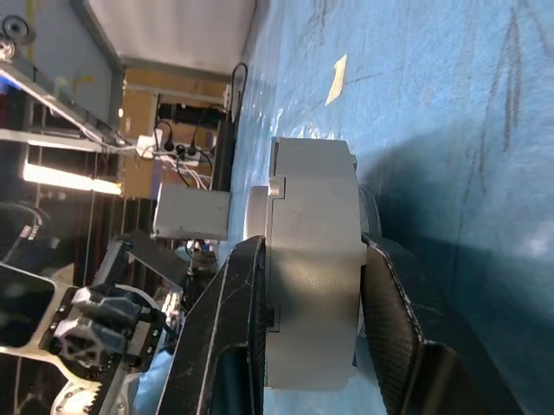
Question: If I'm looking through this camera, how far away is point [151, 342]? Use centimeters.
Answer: 24.2 cm.

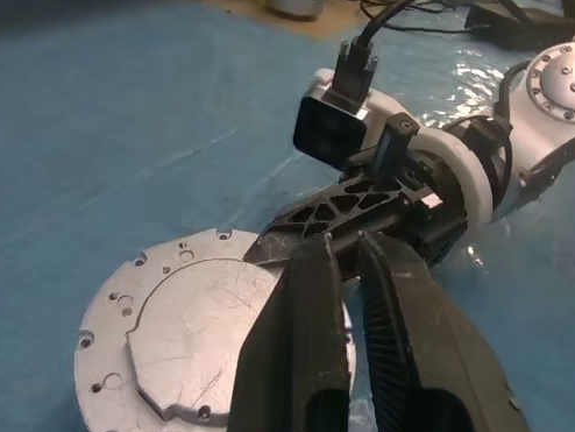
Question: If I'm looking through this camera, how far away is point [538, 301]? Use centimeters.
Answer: 26.0 cm.

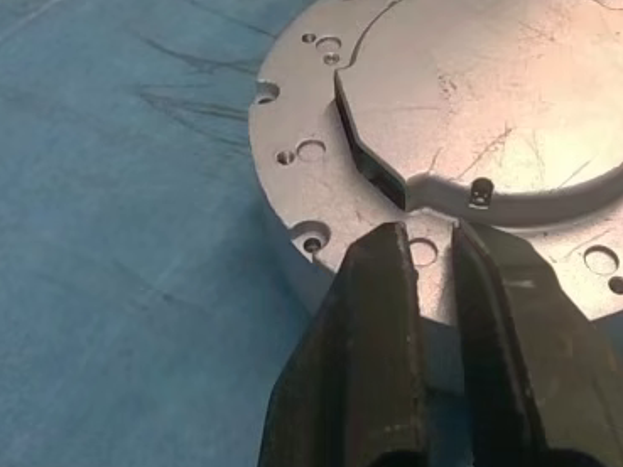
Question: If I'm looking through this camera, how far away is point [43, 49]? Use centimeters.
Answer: 19.5 cm.

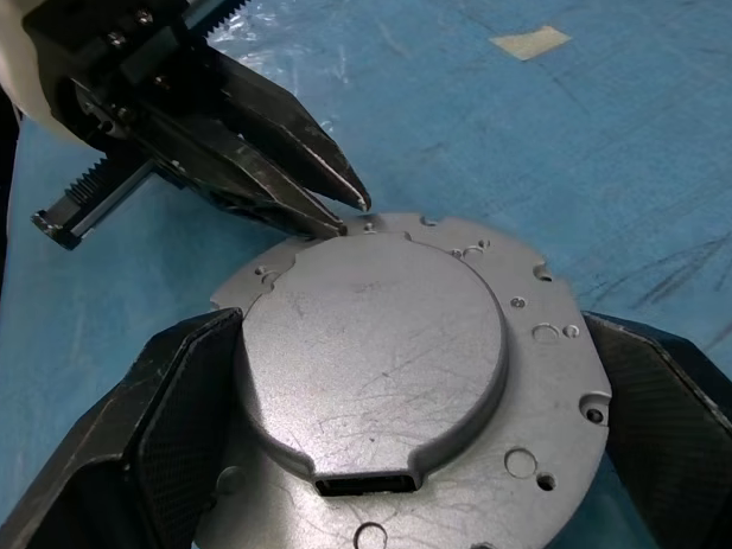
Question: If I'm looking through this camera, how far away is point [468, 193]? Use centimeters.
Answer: 16.6 cm.

